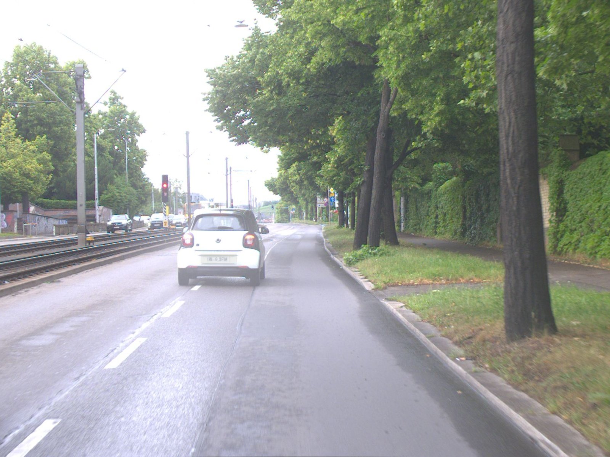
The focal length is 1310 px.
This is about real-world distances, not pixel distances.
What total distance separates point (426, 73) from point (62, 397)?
21.6 metres

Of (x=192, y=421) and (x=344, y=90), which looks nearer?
(x=192, y=421)

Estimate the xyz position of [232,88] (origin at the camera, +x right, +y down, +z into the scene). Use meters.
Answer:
(-2.43, -4.65, 43.64)

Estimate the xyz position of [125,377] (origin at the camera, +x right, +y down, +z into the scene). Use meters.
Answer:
(-1.61, 1.33, 11.69)

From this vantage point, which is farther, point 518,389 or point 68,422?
point 518,389

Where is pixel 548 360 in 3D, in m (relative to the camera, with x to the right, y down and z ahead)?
(2.06, 1.10, 11.07)

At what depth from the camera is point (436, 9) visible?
3207 centimetres

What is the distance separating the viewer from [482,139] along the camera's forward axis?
41778 millimetres

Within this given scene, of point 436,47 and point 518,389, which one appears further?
point 436,47

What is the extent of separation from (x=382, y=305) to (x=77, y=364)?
820 cm

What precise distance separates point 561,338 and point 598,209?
64.8ft

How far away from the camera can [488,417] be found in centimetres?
974

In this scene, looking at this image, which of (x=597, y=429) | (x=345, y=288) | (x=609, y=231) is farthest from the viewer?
(x=609, y=231)

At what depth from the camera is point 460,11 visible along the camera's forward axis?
91.0ft

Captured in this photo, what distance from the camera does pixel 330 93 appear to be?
43963 millimetres

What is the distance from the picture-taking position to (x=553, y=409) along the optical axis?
9209 mm

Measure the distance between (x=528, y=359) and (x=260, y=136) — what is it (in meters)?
36.1

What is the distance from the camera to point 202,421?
374 inches

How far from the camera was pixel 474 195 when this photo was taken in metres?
51.9

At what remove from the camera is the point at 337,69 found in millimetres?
39703

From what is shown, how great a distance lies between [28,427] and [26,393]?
1.74m

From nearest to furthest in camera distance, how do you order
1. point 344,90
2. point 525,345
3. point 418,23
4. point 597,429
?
point 597,429 → point 525,345 → point 418,23 → point 344,90

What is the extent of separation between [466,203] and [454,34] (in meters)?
23.8
